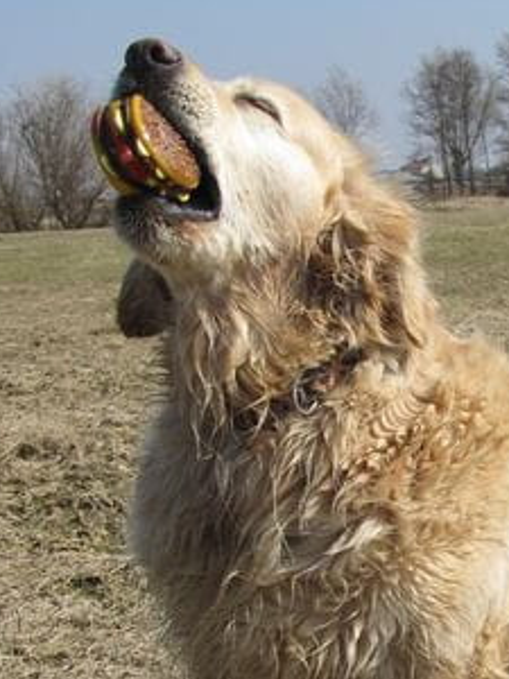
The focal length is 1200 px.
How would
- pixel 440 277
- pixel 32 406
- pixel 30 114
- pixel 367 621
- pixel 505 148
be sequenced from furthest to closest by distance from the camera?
1. pixel 505 148
2. pixel 30 114
3. pixel 440 277
4. pixel 32 406
5. pixel 367 621

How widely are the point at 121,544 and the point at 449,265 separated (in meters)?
14.4

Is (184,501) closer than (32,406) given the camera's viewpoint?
Yes

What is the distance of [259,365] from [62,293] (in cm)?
1776

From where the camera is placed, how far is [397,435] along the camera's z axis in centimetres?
277

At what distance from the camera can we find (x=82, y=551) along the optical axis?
20.3 feet

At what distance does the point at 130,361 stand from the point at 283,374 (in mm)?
9180

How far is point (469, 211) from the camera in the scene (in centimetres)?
4228

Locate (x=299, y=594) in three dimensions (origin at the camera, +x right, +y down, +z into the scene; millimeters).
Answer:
(102, 577, 2682)

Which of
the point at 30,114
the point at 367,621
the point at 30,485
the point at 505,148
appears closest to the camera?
the point at 367,621

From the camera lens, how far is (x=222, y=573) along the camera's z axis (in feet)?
9.25

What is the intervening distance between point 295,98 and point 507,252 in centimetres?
1921

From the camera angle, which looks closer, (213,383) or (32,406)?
(213,383)

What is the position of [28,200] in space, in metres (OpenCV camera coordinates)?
(-10.44, -6.41, 57.62)

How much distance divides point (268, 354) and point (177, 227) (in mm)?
363

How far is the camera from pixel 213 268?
9.37ft

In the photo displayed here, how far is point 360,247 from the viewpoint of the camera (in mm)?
2880

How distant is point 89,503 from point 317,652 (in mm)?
4463

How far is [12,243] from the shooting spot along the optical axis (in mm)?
39305

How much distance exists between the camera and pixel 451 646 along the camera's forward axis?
2.63 metres

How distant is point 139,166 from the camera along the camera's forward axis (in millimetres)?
2764

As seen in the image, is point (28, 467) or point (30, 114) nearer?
point (28, 467)

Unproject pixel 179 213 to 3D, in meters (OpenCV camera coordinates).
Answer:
(-0.17, -0.29, 2.83)
